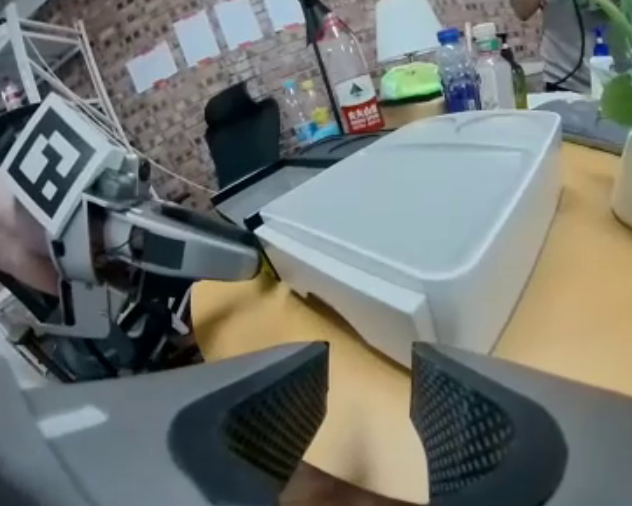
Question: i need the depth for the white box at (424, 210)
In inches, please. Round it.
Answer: About 6 inches

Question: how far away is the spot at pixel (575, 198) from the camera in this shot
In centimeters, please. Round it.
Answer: About 19 centimeters

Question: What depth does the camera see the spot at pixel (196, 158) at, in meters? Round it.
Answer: About 1.64 meters

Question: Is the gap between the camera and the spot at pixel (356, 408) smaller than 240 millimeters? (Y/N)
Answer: Y

